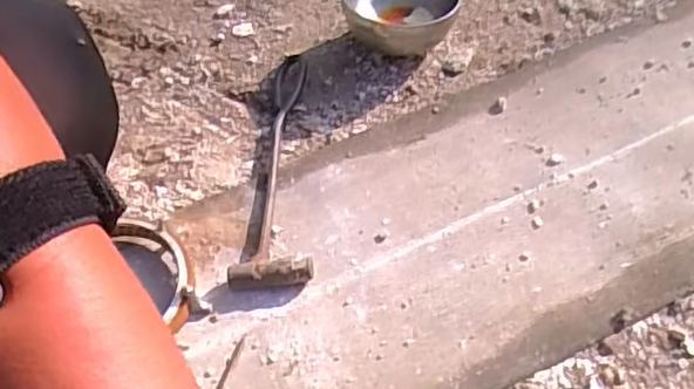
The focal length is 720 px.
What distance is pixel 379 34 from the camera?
751 mm

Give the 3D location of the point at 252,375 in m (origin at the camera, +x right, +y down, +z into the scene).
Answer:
(-0.078, 0.150, 0.594)

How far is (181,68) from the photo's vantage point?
854mm

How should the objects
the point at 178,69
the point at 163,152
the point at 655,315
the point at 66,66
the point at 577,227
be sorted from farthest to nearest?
1. the point at 178,69
2. the point at 163,152
3. the point at 577,227
4. the point at 655,315
5. the point at 66,66

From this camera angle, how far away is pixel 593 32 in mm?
762

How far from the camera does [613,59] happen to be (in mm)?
733

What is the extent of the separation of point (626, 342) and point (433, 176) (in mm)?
225

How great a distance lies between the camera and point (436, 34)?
74.7cm

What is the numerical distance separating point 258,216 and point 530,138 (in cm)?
27.3

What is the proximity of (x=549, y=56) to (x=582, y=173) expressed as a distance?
155mm

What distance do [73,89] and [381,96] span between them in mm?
459

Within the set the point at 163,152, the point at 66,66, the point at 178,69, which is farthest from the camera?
the point at 178,69

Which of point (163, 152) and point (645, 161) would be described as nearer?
point (645, 161)

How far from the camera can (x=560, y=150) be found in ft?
2.220

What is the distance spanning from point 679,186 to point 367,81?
0.329 meters

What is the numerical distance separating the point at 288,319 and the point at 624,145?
351 mm

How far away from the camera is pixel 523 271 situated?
617 mm

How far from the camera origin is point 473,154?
693 mm

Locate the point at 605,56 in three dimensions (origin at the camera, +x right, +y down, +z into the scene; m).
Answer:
(0.265, -0.141, 0.735)

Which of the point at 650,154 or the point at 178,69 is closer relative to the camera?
the point at 650,154

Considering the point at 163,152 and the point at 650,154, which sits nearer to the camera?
the point at 650,154

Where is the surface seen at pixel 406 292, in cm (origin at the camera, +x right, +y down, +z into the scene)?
(5.1, 8.4, 61.8)

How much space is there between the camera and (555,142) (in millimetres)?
685
